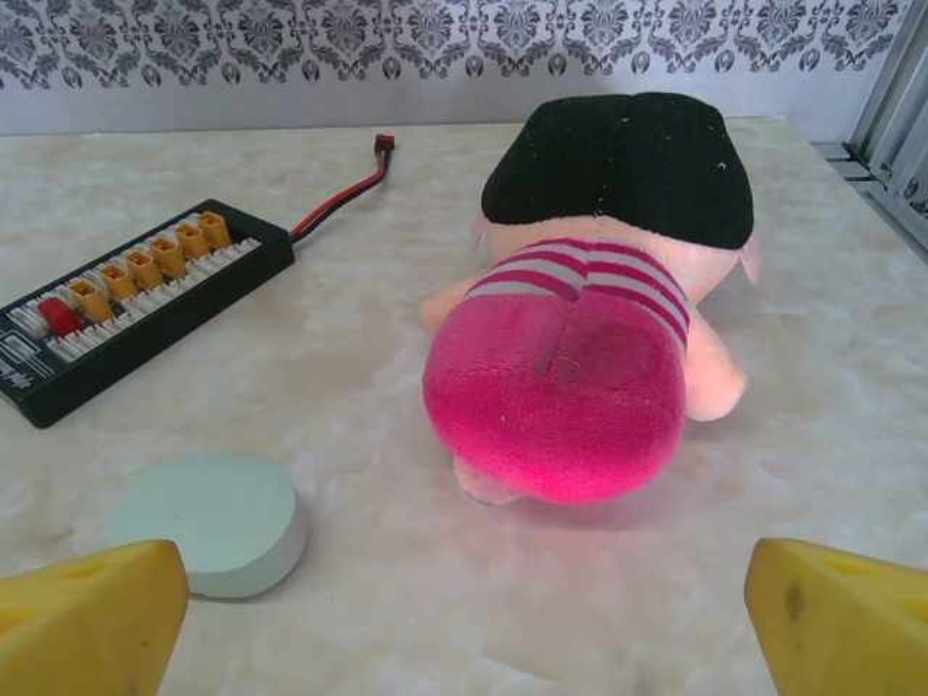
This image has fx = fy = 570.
Say whether the plush toy at (595, 361) is left of the gripper. Yes or no?
Answer: no
How far ahead of your fingertips is the plush toy at (595, 361), counting only the way the gripper faces (centimeters)? Just the number.
Answer: 7.8
